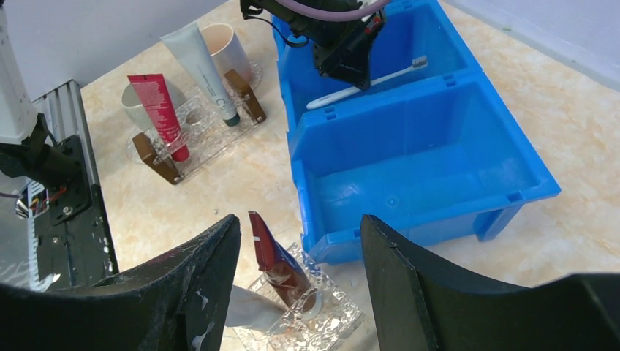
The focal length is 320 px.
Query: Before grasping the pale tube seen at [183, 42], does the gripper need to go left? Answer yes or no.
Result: Yes
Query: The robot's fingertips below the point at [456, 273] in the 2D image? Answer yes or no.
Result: No
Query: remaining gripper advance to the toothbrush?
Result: 0.337 meters
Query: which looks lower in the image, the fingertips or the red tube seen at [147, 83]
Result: The fingertips
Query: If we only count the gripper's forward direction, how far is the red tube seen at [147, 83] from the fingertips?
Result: 0.279 meters
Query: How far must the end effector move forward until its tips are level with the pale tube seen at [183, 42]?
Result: 0.310 meters
